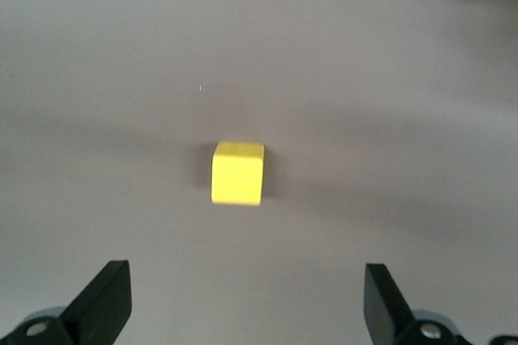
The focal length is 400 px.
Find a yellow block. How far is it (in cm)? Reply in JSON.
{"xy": [239, 173], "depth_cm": 39.5}
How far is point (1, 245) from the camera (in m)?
0.471
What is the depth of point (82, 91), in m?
0.423
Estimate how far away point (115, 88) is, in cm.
42.2
